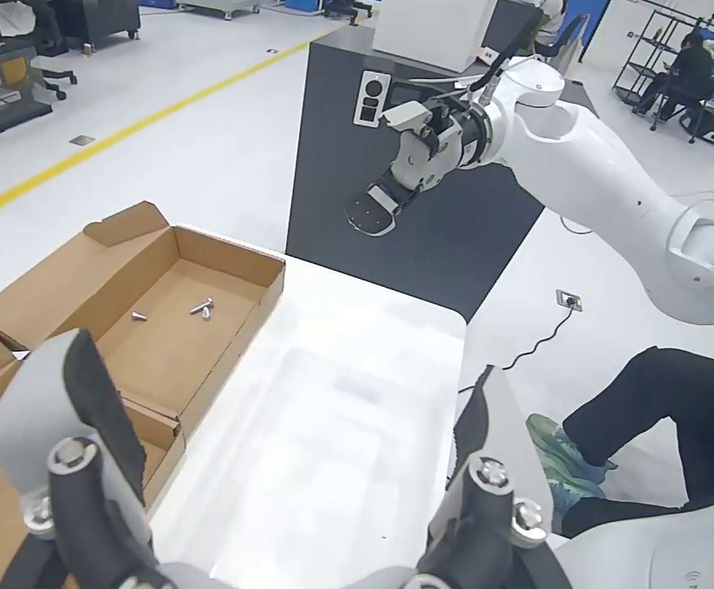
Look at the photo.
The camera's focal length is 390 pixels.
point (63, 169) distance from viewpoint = 2.04 m
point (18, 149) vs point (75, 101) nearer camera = point (18, 149)
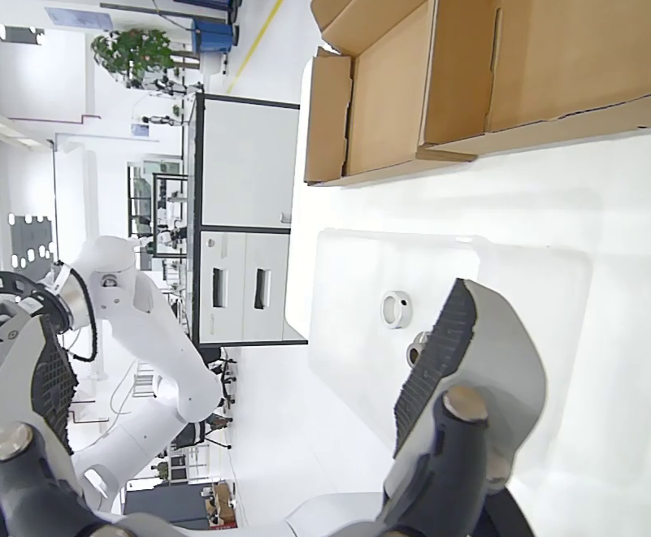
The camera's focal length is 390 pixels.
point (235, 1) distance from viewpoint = 4.23 m
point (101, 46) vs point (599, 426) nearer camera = point (599, 426)
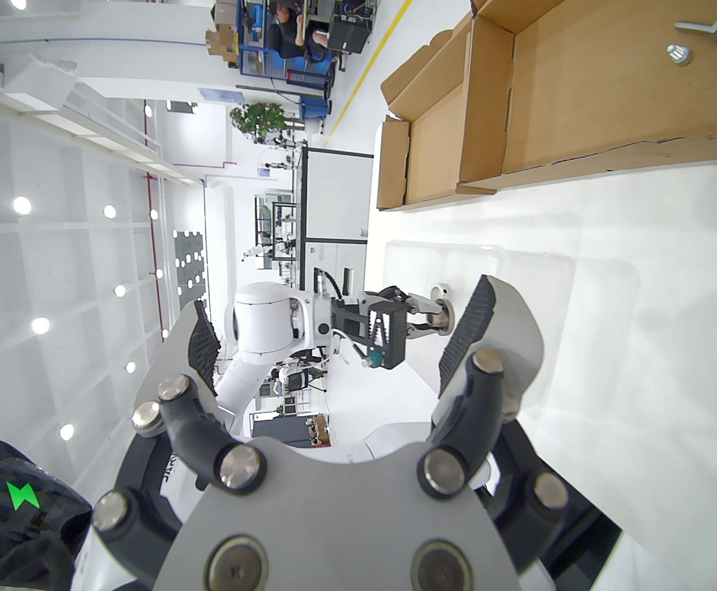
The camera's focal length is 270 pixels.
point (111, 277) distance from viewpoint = 4.57 m
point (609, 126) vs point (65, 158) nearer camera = point (609, 126)
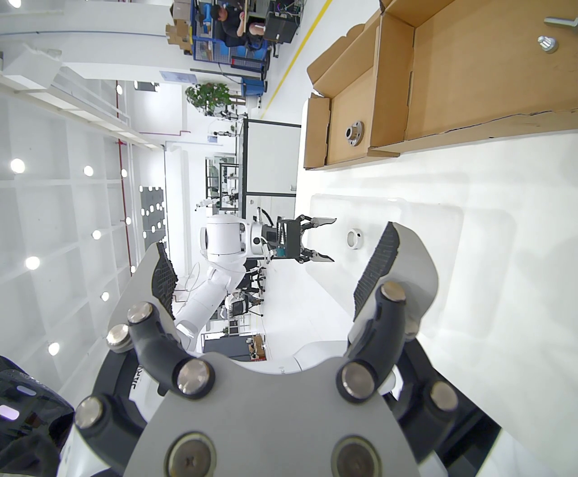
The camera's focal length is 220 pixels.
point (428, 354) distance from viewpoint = 0.32 m
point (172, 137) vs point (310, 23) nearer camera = point (310, 23)
